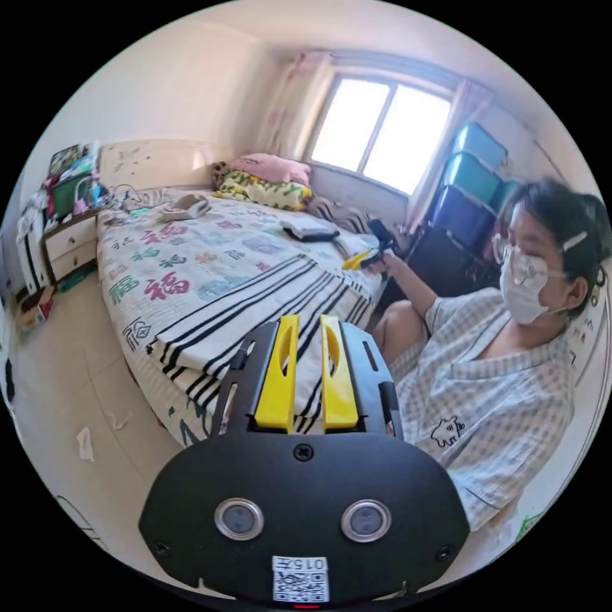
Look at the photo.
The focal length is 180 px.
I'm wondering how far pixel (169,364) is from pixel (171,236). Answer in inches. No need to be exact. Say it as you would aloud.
twenty-six inches
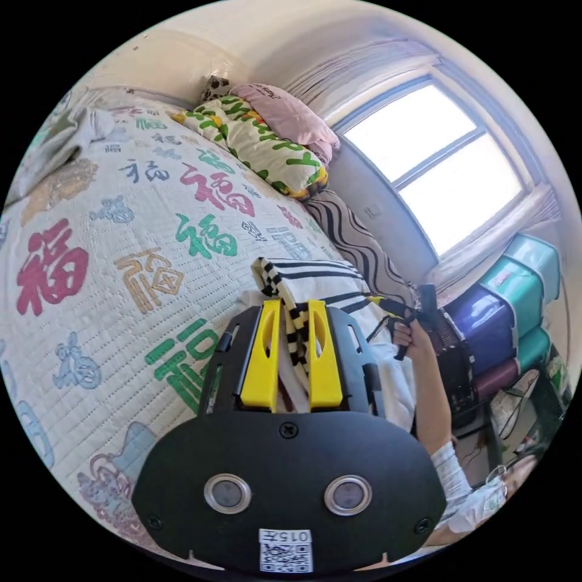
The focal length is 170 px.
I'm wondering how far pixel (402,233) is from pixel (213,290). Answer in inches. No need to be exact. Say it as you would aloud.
fifty-four inches
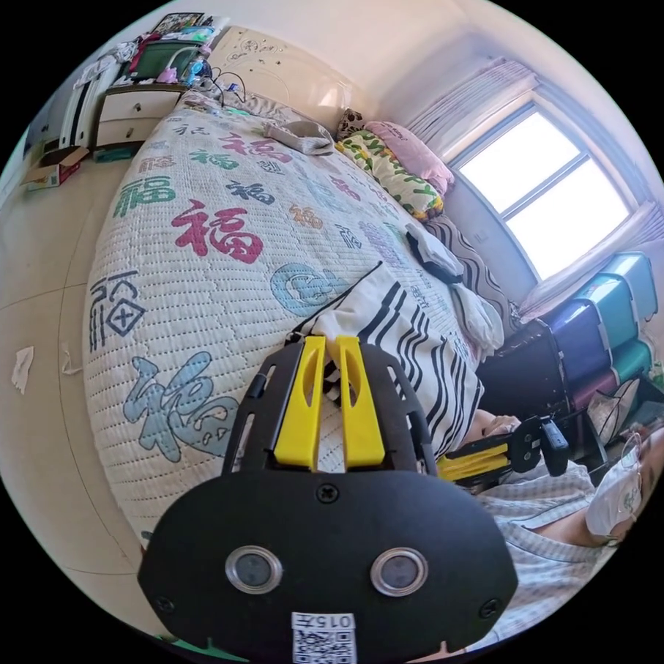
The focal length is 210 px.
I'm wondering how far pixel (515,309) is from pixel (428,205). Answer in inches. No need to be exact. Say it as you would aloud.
forty-one inches
